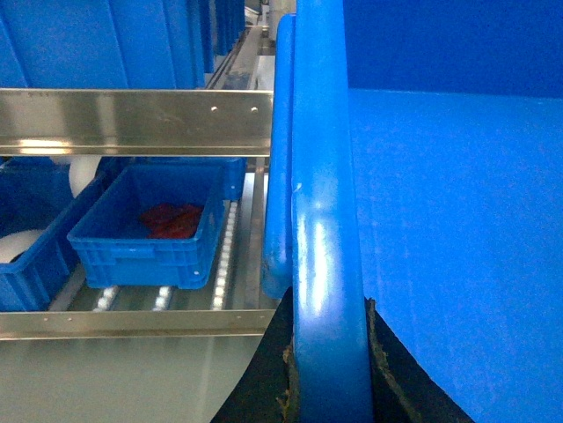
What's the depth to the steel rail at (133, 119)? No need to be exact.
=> 20 in
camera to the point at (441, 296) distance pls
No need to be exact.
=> 9 in
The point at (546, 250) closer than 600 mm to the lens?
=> yes
